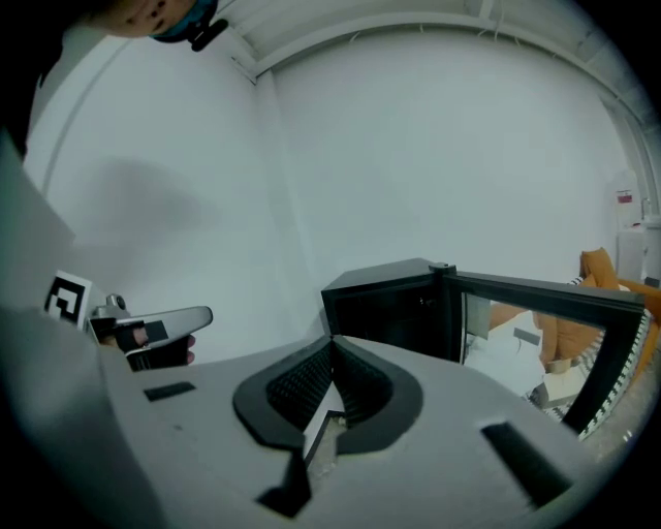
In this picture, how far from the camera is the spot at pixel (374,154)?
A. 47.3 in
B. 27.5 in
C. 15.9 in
B
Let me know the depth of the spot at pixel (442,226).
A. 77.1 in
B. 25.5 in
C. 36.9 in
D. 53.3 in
B
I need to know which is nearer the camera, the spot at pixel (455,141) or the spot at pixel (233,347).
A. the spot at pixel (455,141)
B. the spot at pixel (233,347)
B
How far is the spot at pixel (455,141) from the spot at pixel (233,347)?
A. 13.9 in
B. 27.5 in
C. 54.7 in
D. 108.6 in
C
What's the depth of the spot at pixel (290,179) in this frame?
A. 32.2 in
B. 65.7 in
A
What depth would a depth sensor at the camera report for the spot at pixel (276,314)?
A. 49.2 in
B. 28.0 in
B
